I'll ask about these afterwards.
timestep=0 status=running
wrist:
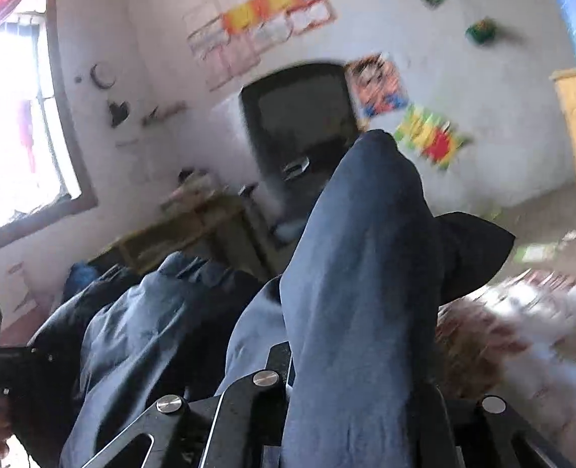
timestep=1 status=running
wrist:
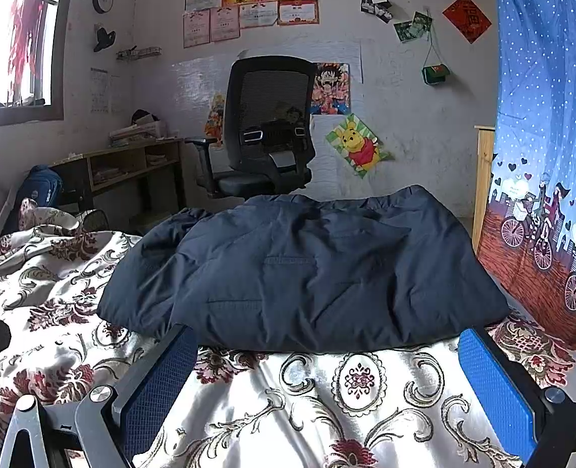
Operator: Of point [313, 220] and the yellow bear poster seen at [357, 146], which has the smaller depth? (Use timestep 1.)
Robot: It looks like point [313, 220] is nearer.
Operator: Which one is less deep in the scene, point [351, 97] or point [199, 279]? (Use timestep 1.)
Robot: Going with point [199, 279].
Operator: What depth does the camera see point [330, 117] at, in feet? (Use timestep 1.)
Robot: Looks like 6.6 feet.
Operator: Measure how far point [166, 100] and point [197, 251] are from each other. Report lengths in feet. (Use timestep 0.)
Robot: Somewhere around 3.7 feet.
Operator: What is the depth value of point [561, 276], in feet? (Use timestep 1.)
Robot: 2.0 feet from the camera.
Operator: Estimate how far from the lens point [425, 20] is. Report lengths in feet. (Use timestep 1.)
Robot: It's about 5.6 feet away.
